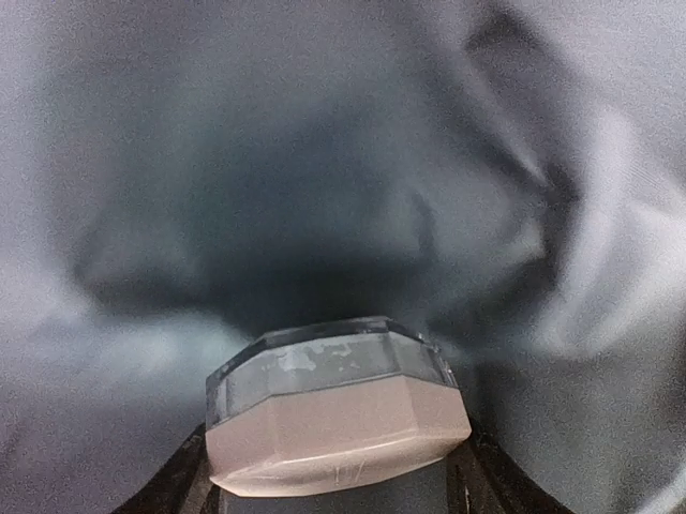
- For the point at (167, 89) and the point at (170, 278), whose distance to the camera is larger?
- The point at (170, 278).
- Now determine: the point at (135, 329) or the point at (197, 396), which is farther from the camera?
- The point at (197, 396).
- distance the point at (135, 329) and the point at (170, 278)
Use inches.
- Roughly 1.1 in.
- Give me the range from the camera to the point at (21, 275). Use inches.
- Roughly 3.2 in.
- Are the camera and the point at (476, 276) separated by more than 2 in? True or false?
- True.
- How much is the distance from the point at (197, 396) to the point at (167, 89) in inches?
- Roughly 4.3 in.
- What's the z-distance of the point at (342, 29) from the camera in inches?
- Roughly 2.7 in.
